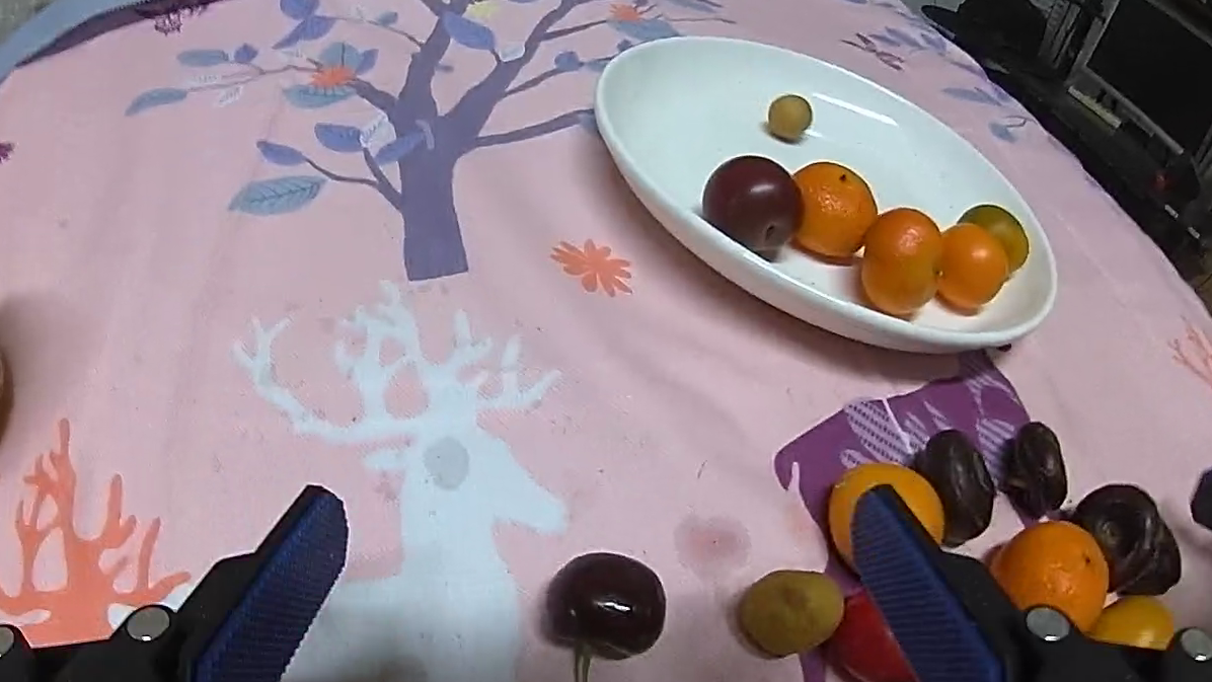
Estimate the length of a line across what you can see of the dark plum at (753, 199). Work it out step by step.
True size ≈ 4.0 cm
Edge pixels: (713, 173), (795, 228)
Apparent size = √((795 - 713)² + (228 - 173)²) = 99 px
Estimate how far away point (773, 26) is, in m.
0.502
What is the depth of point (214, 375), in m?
0.179
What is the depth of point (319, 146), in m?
0.271
